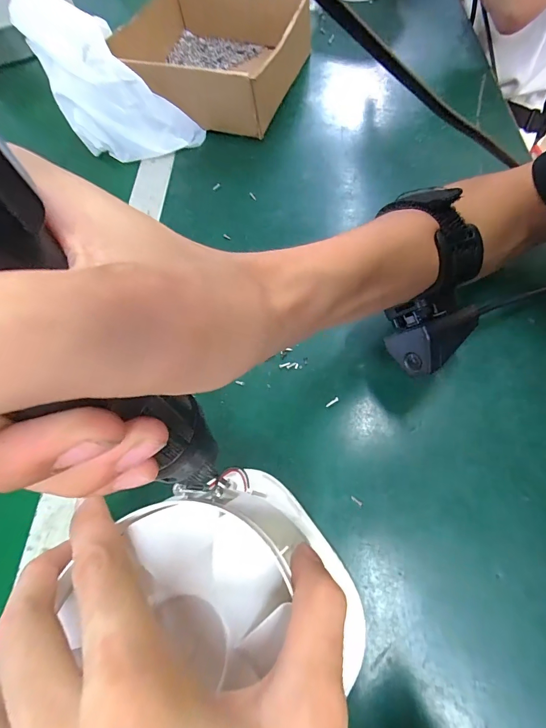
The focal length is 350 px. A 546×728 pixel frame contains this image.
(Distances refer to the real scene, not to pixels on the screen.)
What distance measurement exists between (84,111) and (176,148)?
0.099 m

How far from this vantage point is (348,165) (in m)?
0.356

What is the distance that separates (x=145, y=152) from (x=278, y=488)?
390 mm

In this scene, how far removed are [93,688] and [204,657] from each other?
0.066 m

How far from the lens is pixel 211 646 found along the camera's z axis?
17.3 cm

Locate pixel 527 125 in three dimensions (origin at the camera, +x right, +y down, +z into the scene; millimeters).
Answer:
(468, -440, 548)

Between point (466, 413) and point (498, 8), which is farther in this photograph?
point (498, 8)

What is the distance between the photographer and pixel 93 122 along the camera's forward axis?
1.238 ft

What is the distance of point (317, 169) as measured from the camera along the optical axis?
36.2cm

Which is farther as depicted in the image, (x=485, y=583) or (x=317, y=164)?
(x=317, y=164)

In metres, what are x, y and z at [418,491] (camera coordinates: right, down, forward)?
(0.103, 0.084, 0.250)

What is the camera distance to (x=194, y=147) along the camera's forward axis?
0.396 metres

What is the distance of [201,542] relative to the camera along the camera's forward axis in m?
0.190

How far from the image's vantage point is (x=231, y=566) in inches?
7.10

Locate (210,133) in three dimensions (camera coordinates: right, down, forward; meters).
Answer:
(-0.074, -0.286, 0.404)

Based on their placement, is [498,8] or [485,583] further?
[498,8]

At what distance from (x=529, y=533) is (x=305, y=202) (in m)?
0.329

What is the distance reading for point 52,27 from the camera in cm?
34.2

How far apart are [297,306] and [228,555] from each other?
12.9 cm

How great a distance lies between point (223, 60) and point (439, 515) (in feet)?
1.936

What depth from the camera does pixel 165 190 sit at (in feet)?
1.246
